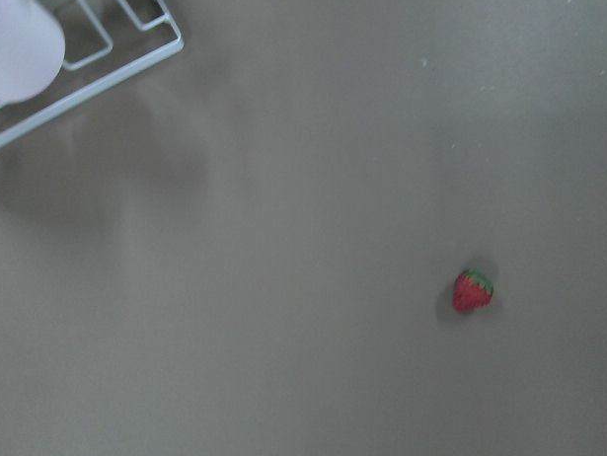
For the spot at pixel (49, 438) versus the spot at pixel (271, 38), the deeper object is the spot at pixel (271, 38).
Weighing the spot at pixel (63, 357) against the spot at pixel (499, 28) for camera distance, the nearer is the spot at pixel (63, 357).
Straight-line distance, the spot at pixel (533, 415) to the spot at pixel (252, 147): 13.2 inches.
From the viewpoint of this photo, the spot at pixel (252, 147) is 16.2 inches away.
The range from the camera to the spot at pixel (281, 448) is 14.8 inches.
The straight-line distance between the spot at pixel (49, 438) and the spot at pixel (281, 448) is 7.4 inches.
